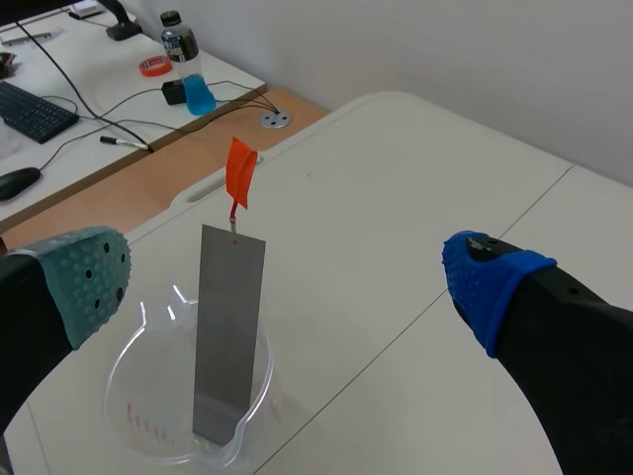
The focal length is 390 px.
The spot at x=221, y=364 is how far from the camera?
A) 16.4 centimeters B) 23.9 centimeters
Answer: B)
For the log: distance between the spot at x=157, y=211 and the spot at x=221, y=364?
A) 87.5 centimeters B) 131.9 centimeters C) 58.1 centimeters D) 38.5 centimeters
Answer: C)
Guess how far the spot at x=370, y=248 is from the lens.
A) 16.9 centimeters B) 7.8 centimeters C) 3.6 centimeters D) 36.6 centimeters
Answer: D)
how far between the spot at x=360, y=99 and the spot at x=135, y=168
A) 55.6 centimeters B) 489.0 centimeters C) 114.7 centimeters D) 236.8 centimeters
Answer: A)
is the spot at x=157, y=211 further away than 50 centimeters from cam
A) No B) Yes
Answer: B)
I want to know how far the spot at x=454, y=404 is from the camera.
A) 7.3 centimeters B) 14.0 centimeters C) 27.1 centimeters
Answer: C)
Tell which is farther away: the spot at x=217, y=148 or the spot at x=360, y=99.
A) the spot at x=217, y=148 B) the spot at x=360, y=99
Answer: A)
